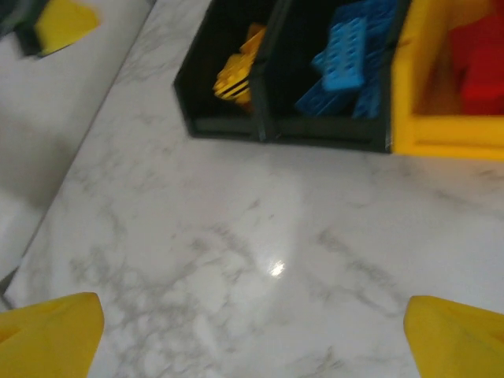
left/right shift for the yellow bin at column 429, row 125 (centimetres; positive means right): 12.2
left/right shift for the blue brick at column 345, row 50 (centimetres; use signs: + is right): 8.0
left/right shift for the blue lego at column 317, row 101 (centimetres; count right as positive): 6.1
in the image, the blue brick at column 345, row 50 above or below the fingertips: above
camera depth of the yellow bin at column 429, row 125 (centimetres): 21.4
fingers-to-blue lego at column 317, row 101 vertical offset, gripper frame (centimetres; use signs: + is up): 2.5
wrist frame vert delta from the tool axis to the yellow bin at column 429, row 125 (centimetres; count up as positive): 2.4
